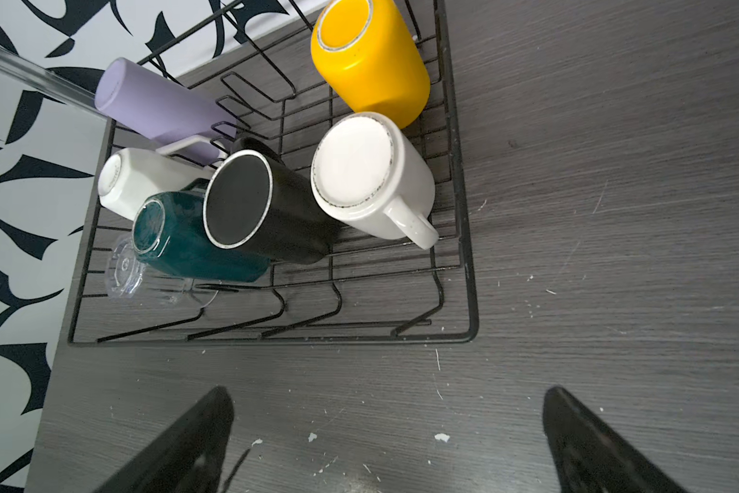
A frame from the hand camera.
Question: Which way must the yellow mug @ (366, 57) move to reach the teal mug @ (172, 244), left or right?
Answer: left

Question: Would a straight approach by the gripper come within 3 cm of the plain white mug @ (373, 183)? Write 1 for yes and 0 for no.
Answer: 1

Question: Image-space vertical direction needed to move the yellow mug @ (366, 57) onto the teal mug @ (172, 244): up or down?
Answer: down

